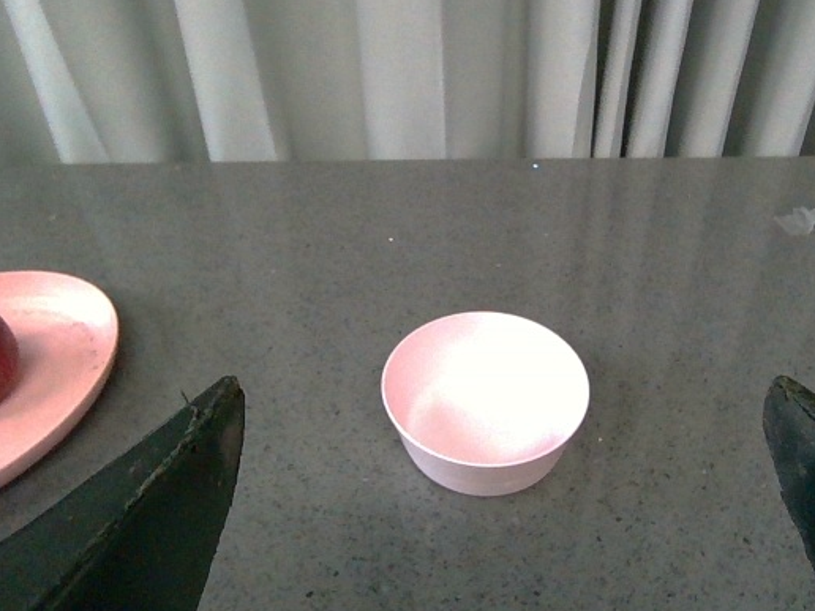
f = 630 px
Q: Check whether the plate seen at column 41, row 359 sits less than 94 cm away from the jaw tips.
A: yep
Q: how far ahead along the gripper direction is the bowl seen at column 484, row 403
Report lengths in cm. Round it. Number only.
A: 23
